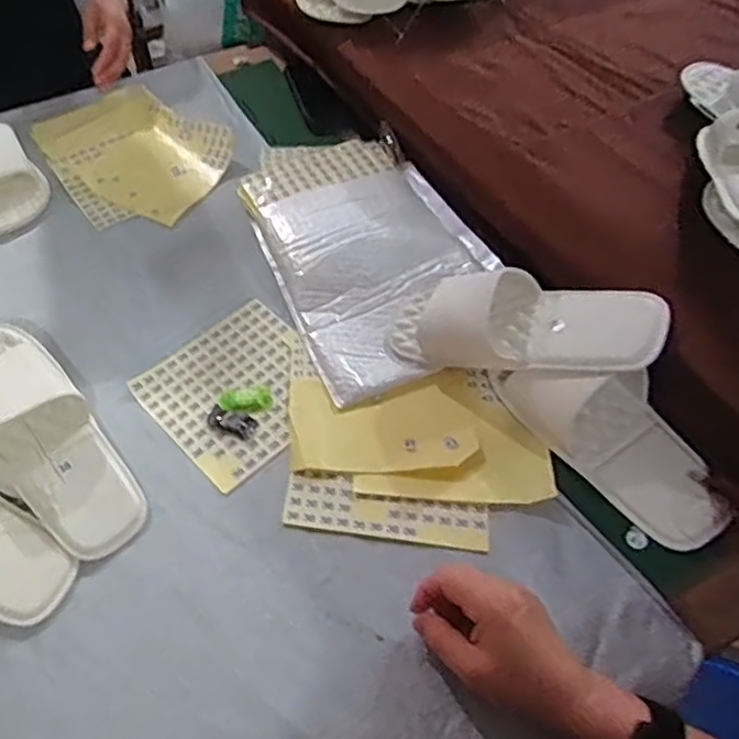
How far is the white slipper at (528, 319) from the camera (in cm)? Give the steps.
Edges: (397, 320), (670, 319)
Actual size across the view ≈ 24.6 cm
Apparent size = √((670 − 397)² + (320 − 319)²) = 273 px
Focal length ≈ 680 px
Distance from the camera = focal length × actual size / apparent size = 680 × 24.6 / 273 = 61.3 cm
